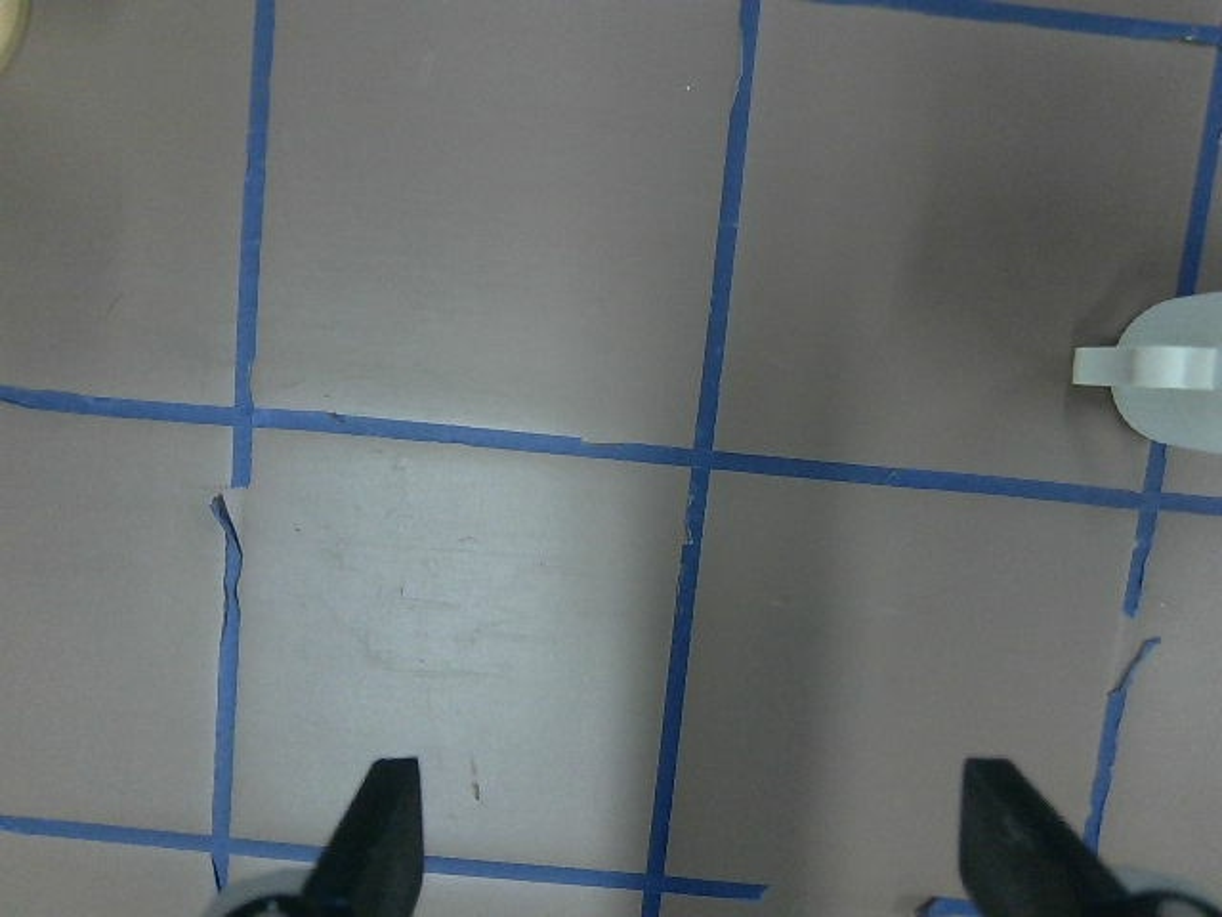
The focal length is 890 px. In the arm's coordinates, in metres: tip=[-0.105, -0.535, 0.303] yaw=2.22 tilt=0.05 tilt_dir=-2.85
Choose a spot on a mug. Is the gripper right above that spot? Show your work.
Mug: at (1175, 363)
Spot straight below the gripper: (634, 534)
Error right in the picture ≈ 0.229 m
Error up in the picture ≈ 0.080 m
Picture right, in the arm's axes = (cos(yaw), sin(yaw)) = (cos(2.22), sin(2.22)) = (-0.605, 0.797)
Picture up, in the arm's axes = (-sin(yaw), cos(yaw)) = (-0.797, -0.605)
Move = error right × picture right + error up × picture up = 0.229 × (-0.605, 0.797) + 0.080 × (-0.797, -0.605) = (-0.202, 0.134) m
Target = tip + move = (-0.105, -0.535) + (-0.202, 0.134) = (-0.307, -0.401) m
Length of the move = √((-0.202)² + 0.134²) = 0.242 m
Lined up (within 0.02 m)? 0.242 ≥ 0.02, so no
